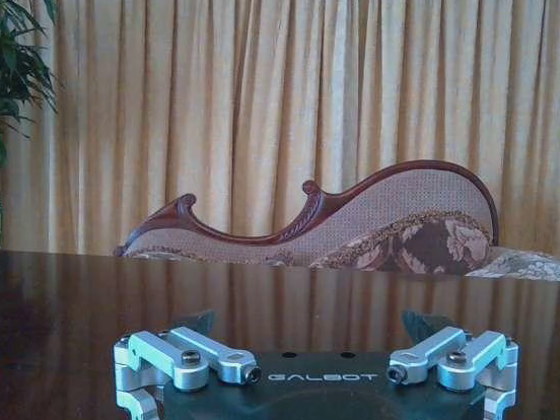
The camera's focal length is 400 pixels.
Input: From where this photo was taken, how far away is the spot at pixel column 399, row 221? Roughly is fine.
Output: Roughly 1.5 m
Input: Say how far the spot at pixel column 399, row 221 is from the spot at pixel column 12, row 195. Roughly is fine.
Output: Roughly 2.3 m
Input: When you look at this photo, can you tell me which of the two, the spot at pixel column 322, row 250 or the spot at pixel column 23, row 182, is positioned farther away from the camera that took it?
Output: The spot at pixel column 23, row 182
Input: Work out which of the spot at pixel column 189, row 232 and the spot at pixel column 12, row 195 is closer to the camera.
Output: The spot at pixel column 189, row 232
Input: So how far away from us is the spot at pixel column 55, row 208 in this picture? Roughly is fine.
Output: Roughly 2.5 m
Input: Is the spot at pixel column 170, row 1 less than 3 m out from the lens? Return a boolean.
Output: True
